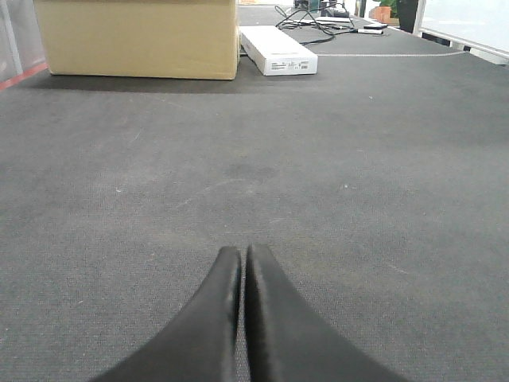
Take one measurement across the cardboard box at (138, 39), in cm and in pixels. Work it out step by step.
True span ≈ 44.7 cm
Endpoints: (42, 39), (238, 39)
Span in pixels = 238 - 42 = 196 px
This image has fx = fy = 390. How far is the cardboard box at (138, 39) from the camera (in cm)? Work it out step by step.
Distance = focal length × true span / span in pixels = 390 × 44.7 / 196 = 88.9 cm
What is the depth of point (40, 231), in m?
0.404
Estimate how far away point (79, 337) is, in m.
0.290
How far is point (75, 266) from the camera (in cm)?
35.7
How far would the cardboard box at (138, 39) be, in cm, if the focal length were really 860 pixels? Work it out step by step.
Distance = focal length × true span / span in pixels = 860 × 44.7 / 196 = 196.1 cm
